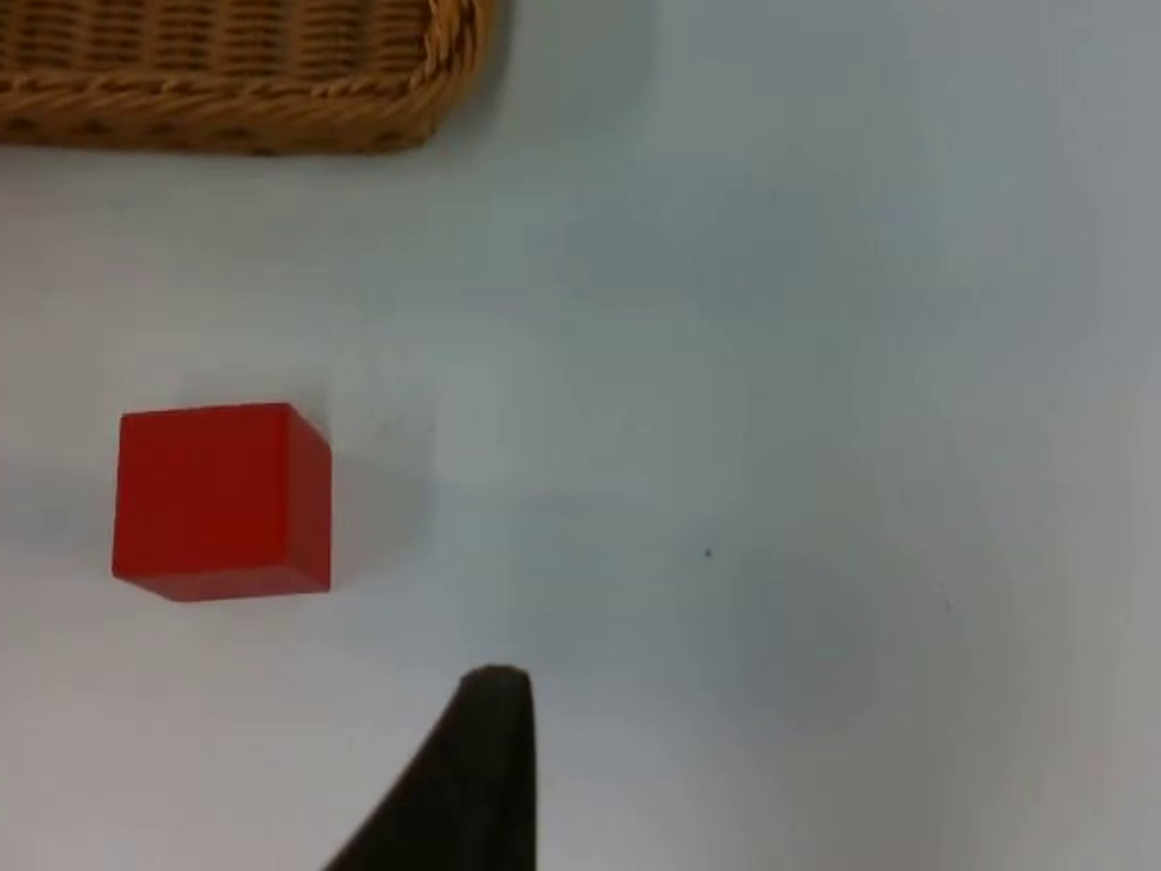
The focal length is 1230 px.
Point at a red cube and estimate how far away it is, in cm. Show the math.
Position in the image: (219, 501)
Endpoints: (116, 502), (331, 502)
Size in the image = 331 - 116 = 215 px
Actual size ≈ 6.5 cm
Depth = focal length · actual size / size in the image = 1230 · 6.5 / 215 = 37.2 cm
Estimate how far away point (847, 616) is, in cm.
38.3
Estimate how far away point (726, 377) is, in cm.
41.0
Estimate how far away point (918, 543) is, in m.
0.39
